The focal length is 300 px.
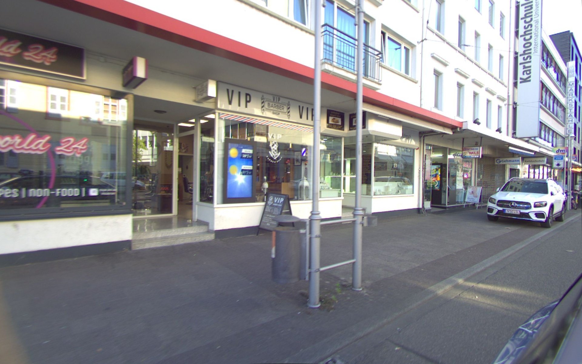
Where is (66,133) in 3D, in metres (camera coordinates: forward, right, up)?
(4.90, -3.60, 0.70)

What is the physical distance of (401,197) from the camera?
1178 cm

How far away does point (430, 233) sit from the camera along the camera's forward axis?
8.29m

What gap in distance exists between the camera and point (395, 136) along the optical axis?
948cm

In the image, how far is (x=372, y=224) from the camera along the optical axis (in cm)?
935

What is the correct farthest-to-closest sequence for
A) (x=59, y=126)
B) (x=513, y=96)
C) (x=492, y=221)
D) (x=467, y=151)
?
1. (x=513, y=96)
2. (x=467, y=151)
3. (x=492, y=221)
4. (x=59, y=126)

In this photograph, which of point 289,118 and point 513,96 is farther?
point 513,96

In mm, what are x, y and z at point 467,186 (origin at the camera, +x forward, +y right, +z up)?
(18168, 10874, -480)

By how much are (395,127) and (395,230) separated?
3.09m

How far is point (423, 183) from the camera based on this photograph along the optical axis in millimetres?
12813

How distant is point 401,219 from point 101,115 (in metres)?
9.24

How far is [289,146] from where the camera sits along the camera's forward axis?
9.12 metres

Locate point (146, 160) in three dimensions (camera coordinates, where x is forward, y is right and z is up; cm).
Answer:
(1295, -606, 73)

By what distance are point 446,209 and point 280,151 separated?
30.0ft

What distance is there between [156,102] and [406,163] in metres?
10.2

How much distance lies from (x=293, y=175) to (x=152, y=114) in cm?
419

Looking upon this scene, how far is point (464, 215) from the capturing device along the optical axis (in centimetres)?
1232

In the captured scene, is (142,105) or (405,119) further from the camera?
(405,119)

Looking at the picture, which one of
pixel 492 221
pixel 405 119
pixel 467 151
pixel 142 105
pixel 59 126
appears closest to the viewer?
pixel 59 126

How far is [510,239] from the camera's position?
7.86 meters

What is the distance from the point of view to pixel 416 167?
12513 mm

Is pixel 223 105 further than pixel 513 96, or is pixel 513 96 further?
pixel 513 96

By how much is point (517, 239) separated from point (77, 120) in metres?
10.3
